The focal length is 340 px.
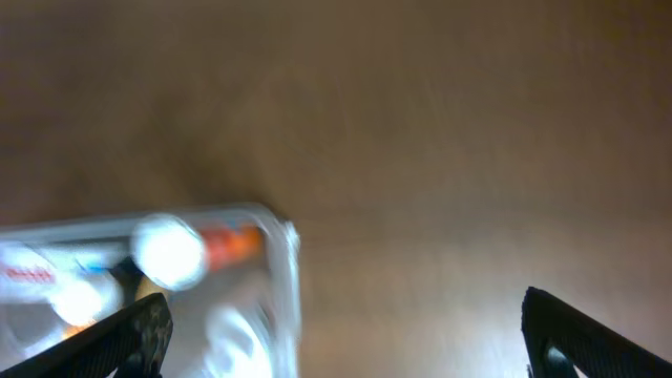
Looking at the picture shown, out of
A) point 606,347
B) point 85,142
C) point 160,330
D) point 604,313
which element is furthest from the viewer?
point 85,142

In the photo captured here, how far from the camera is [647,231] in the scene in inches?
11.82

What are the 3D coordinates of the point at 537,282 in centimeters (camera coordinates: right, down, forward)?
(18.4, 8.6, 30.4)

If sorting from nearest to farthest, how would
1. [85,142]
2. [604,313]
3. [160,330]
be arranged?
[160,330]
[604,313]
[85,142]

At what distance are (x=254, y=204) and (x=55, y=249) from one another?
6.87 inches

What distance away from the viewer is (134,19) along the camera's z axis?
33.2 centimetres

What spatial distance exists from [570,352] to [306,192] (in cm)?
25.7

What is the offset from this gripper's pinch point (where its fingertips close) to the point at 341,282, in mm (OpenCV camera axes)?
(8, 53, 219)

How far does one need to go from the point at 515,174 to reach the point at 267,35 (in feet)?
0.869

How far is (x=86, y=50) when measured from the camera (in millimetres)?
334

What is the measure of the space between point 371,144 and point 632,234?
0.246 m

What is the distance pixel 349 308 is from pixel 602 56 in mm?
326

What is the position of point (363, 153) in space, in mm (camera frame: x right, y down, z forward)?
(29, -31, 316)

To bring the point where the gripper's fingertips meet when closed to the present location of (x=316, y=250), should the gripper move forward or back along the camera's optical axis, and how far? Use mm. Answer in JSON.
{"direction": "forward", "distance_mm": 221}

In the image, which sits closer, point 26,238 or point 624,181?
point 624,181

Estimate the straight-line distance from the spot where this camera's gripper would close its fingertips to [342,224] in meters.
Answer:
0.220

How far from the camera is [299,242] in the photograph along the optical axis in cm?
31.7

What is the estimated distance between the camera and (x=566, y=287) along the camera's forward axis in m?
0.303

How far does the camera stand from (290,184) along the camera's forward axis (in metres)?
0.319

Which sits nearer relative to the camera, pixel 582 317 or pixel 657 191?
pixel 582 317

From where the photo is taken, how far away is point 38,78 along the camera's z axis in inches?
13.23

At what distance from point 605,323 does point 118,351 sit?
377 mm

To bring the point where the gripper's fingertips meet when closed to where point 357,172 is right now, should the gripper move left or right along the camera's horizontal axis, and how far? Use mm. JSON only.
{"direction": "right", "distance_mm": 23}

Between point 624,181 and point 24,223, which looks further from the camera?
point 24,223

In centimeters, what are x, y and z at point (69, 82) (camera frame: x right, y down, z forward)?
(-26.1, -10.4, 33.4)

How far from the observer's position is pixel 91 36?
0.334 meters

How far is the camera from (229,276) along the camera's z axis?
1.047ft
